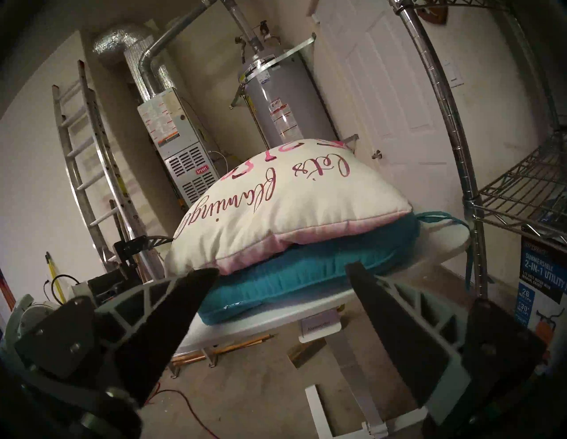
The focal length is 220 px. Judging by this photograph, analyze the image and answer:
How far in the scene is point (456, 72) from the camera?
0.64 meters

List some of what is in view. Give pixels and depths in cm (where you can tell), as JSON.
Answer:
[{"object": "water heater", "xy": [276, 101]}, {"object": "white cushion", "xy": [288, 208], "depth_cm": 31.2}, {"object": "teal cushion", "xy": [307, 282], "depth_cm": 34.4}]

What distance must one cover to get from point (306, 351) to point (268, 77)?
212.4 cm

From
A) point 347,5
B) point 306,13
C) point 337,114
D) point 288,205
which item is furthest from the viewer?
point 337,114

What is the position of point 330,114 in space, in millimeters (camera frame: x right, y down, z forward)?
(483, -966, 2032)

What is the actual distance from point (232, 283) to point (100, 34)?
2.79m

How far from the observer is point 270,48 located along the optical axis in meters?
1.73

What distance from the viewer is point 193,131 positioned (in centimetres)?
169.3

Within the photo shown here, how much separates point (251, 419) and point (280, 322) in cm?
114.7

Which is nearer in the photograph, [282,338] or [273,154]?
[273,154]

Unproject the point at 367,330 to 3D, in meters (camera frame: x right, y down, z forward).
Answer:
(0.542, 0.727, 1.265)

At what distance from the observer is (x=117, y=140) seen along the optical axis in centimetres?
159.7

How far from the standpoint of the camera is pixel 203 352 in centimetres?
151.9

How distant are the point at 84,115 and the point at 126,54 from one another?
29.16 inches

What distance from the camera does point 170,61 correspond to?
190.4 cm

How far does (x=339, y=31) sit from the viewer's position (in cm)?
123.8

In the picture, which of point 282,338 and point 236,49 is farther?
point 236,49

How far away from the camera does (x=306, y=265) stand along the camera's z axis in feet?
1.14
